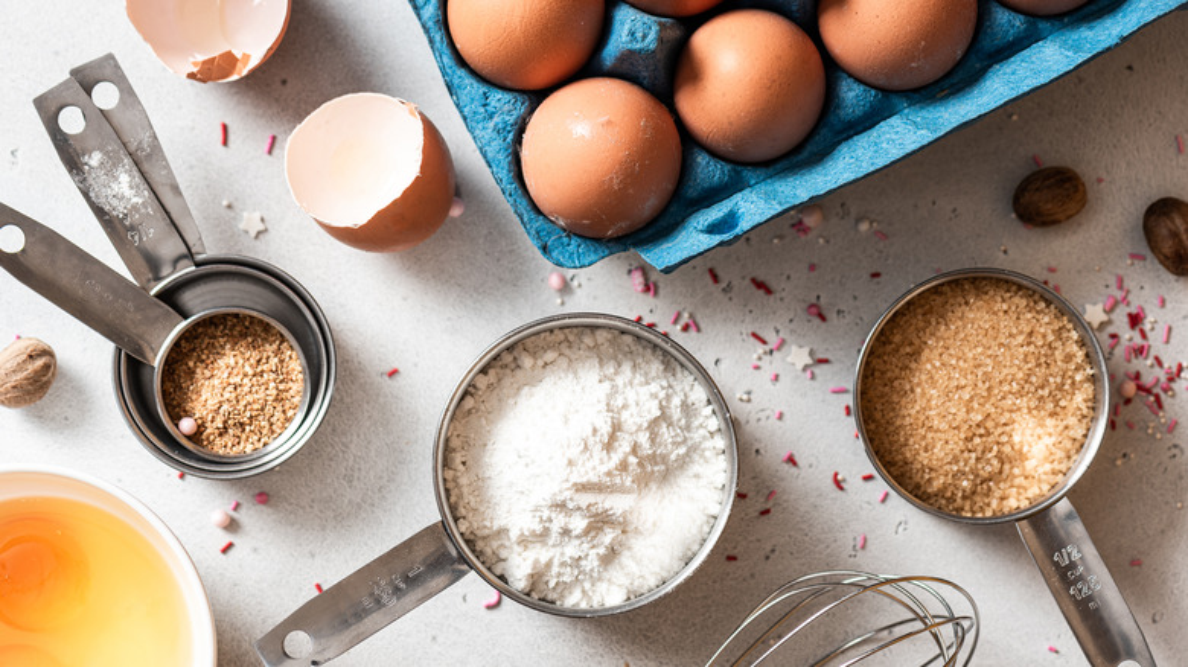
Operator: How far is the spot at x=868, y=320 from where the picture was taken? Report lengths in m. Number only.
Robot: 0.380
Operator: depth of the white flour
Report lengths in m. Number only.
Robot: 0.341
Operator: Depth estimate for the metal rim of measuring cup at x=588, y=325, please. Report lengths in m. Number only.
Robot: 0.355
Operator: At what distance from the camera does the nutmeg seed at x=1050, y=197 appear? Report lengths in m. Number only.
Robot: 0.370
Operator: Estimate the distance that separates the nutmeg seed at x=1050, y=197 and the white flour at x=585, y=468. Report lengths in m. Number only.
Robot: 0.153
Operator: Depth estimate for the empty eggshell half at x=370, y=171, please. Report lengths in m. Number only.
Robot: 0.365
